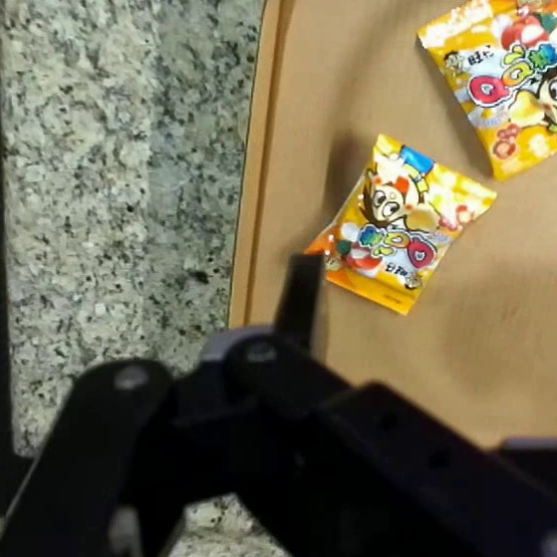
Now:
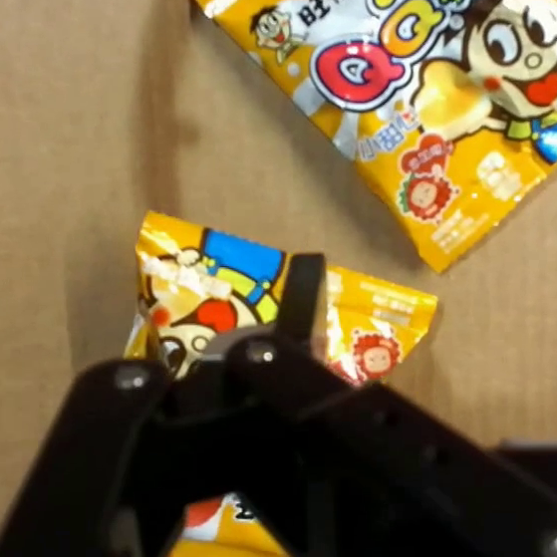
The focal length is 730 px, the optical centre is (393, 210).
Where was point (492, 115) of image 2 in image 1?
[543, 119]
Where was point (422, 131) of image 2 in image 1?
[510, 121]
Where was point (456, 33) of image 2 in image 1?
[537, 81]
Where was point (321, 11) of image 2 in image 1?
[478, 60]
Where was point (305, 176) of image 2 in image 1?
[449, 126]
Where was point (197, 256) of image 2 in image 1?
[397, 157]
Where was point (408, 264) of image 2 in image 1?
[486, 175]
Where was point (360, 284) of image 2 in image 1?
[463, 181]
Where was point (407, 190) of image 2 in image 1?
[496, 145]
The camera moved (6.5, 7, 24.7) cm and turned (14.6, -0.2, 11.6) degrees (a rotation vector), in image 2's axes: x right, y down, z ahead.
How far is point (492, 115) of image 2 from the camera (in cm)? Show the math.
Same point in image 1: (543, 119)
Lens distortion: small
With the camera's turn undone = (543, 119) rotated by (-14.6, 0.2, -11.6) degrees = (543, 276)
Disparity in y = 276 - 115 = 161 px
Pixels from centre = 276 - 210 = 66 px
Depth = (focal length * move down - pixels from centre * move ahead) / disparity = (730 * 7 - 66 * 24.7) / 161 = (5110 - 1630.2) / 161 = 3479.8 / 161 = 21.6 cm
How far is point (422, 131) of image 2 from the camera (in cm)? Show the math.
Same point in image 1: (510, 121)
Lens distortion: small
With the camera's turn undone = (510, 121) rotated by (-14.6, 0.2, -11.6) degrees = (511, 285)
Disparity in y = 285 - 131 = 154 px
Pixels from centre = 285 - 210 = 75 px
Depth = (focal length * move down - pixels from centre * move ahead) / disparity = (730 * 7 - 75 * 24.7) / 154 = (5110 - 1852.5) / 154 = 3257.5 / 154 = 21.2 cm
